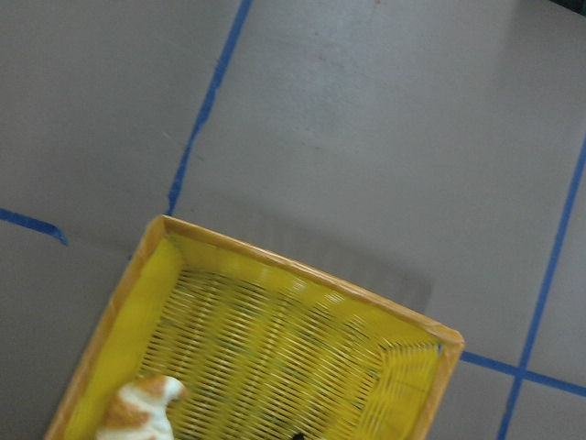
What is the depth value of point column 569, row 285 (cm)? Tell me briefly.
About 45.8 cm from the camera.
What is the depth value of point column 485, row 266 (cm)? Tell me briefly.
About 44.5 cm from the camera.
What is the depth value of point column 42, row 257 (cm)? Tell me briefly.
About 38.5 cm from the camera.
What is the depth value of point column 123, row 335 (cm)? Tell me briefly.
About 34.2 cm from the camera.
What is the depth value of point column 424, row 154 (cm)? Tell me briefly.
About 44.0 cm from the camera.
What is the depth value of point column 393, row 216 (cm)? Tell me briefly.
About 43.3 cm from the camera.
